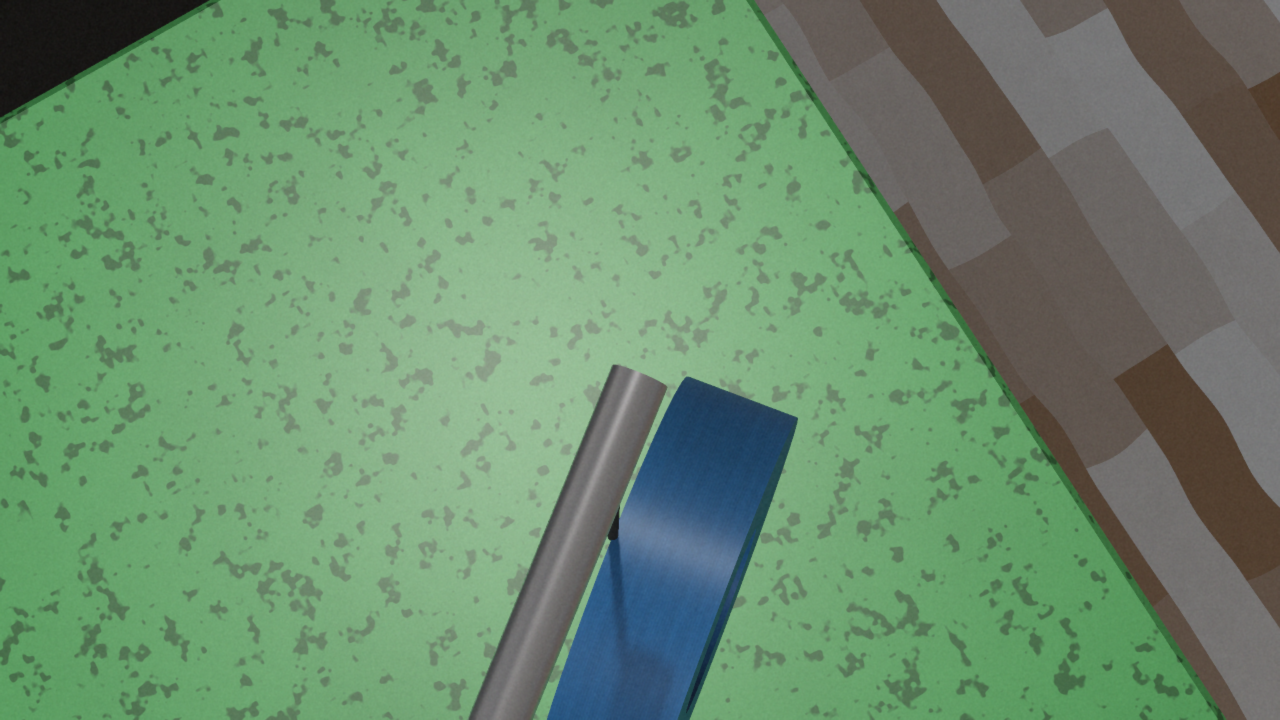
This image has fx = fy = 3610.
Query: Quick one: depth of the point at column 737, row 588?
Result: 60 centimetres
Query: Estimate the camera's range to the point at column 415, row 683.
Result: 75 centimetres
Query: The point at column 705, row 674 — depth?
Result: 60 centimetres
